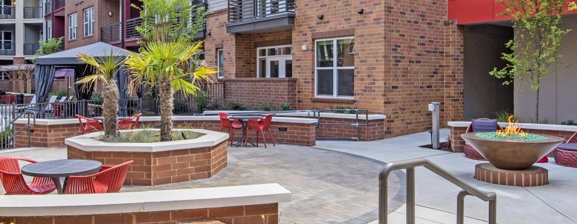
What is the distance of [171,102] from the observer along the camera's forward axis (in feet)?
30.3

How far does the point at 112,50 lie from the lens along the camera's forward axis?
14100 mm

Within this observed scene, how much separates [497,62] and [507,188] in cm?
1133

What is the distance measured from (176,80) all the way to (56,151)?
4.45m

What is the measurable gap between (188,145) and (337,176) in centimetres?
262

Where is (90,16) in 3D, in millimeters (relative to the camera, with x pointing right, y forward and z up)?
(-12227, 31844, 5937)

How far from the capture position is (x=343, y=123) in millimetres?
14628

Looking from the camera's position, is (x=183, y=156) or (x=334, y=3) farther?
(x=334, y=3)

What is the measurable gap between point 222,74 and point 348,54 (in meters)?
7.11

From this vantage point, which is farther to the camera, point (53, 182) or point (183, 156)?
point (183, 156)

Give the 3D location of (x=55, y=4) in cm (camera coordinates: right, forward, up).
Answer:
(-1720, 3799, 795)

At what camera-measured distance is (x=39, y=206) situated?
14.6 ft

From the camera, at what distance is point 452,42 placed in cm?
1632

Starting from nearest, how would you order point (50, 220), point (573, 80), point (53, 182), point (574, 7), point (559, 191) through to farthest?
point (50, 220) → point (53, 182) → point (559, 191) → point (574, 7) → point (573, 80)

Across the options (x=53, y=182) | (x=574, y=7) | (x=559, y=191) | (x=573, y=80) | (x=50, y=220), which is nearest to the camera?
(x=50, y=220)

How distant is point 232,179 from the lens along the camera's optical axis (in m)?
8.69

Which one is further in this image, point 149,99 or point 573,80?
point 149,99

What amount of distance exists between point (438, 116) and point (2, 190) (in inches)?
364

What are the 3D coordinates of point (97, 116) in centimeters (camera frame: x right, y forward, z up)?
(-607, 1648, -12)

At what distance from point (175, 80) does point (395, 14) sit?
312 inches

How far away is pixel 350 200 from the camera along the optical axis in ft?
23.7

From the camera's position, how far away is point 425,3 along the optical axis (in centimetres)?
1581

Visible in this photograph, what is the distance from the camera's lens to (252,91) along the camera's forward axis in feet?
62.0
